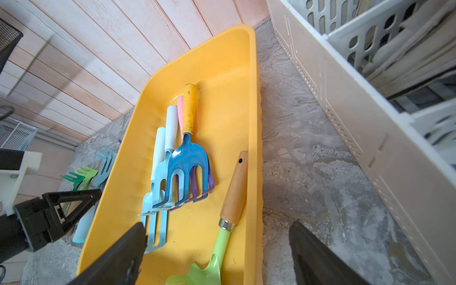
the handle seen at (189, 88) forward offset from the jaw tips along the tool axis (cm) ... 25.6
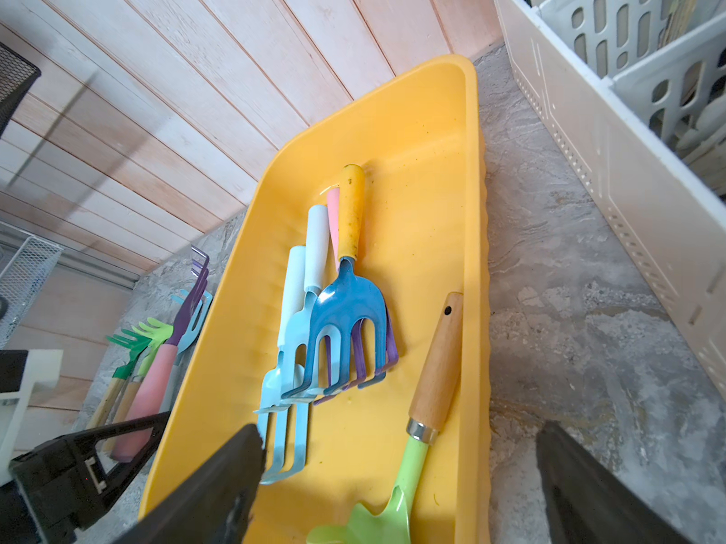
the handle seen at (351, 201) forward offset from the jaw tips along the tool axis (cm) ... 23.0
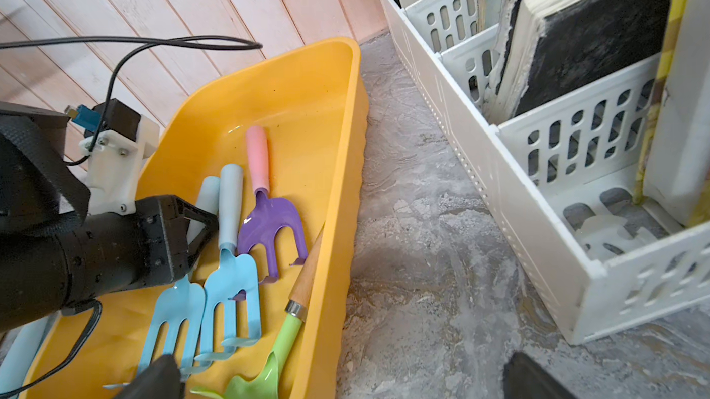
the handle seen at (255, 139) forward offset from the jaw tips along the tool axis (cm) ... 31.7
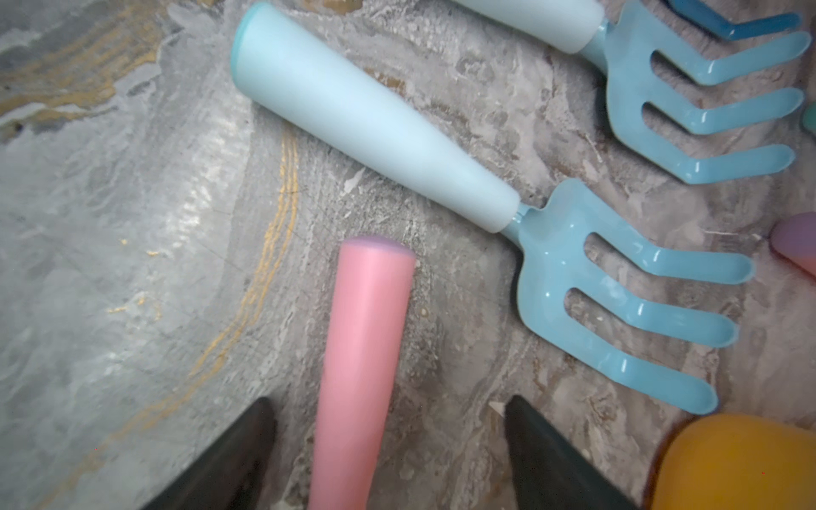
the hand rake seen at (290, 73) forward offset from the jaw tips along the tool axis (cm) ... 3.6
